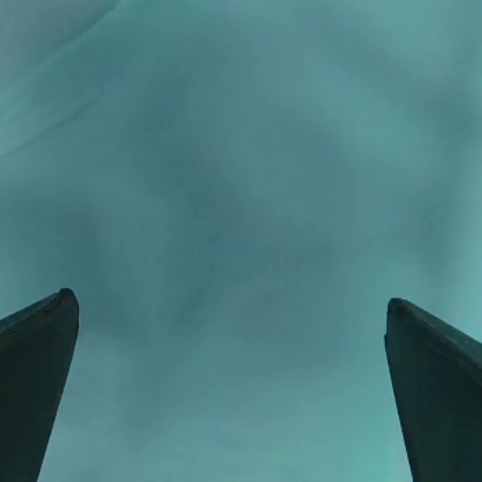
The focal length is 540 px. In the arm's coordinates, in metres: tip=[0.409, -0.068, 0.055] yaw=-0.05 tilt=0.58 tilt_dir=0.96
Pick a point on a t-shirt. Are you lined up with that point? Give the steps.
T-shirt: at (333, 114)
Spot straight below the gripper: (194, 254)
Gap right in the image ≈ 0.047 m
Gap up in the image ≈ 0.046 m
Image right, in the arm's axes = (cos(yaw), sin(yaw)) = (cos(-0.05), sin(-0.05)) = (0.999, -0.050)
Image up, in the arm's axes = (-sin(yaw), cos(yaw)) = (0.050, 0.999)
Move = gap right × image right + gap up × image up = 0.047 × (0.999, -0.050) + 0.046 × (0.050, 0.999) = (0.049, 0.044) m
Target = tip + move = (0.409, -0.068) + (0.049, 0.044) = (0.458, -0.024) m
Distance to move = √(0.049² + 0.044²) = 0.066 m
Lined up (within 0.02 m)? 0.066 ≥ 0.02, so no
